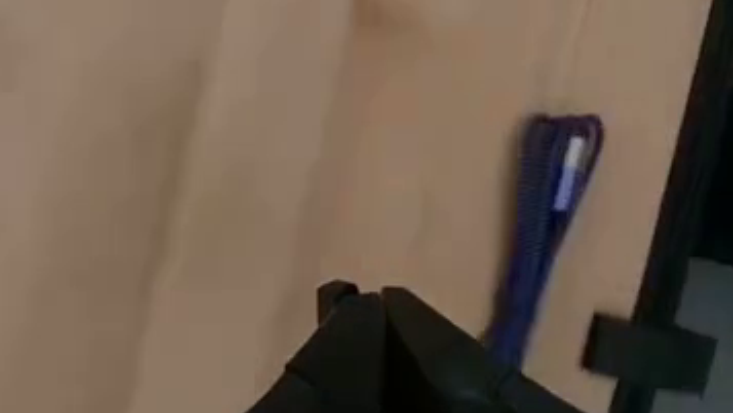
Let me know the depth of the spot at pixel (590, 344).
30.5cm
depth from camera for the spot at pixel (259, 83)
25.6cm
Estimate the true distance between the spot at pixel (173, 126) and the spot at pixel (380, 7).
9.5cm
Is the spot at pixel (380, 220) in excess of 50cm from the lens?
No
